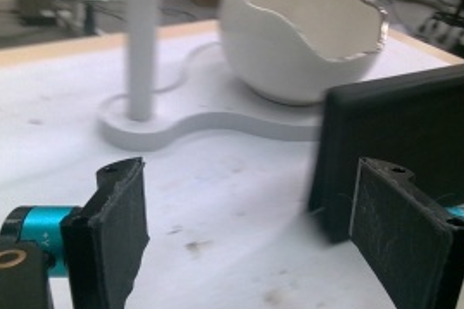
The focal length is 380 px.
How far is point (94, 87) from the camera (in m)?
0.319
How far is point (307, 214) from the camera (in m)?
0.243
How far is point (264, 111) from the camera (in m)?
0.307
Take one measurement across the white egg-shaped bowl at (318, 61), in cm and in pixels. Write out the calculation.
Real span ≈ 13.1 cm
Edge pixels: (221, 39), (383, 39)
Apparent span = 383 - 221 = 162 px
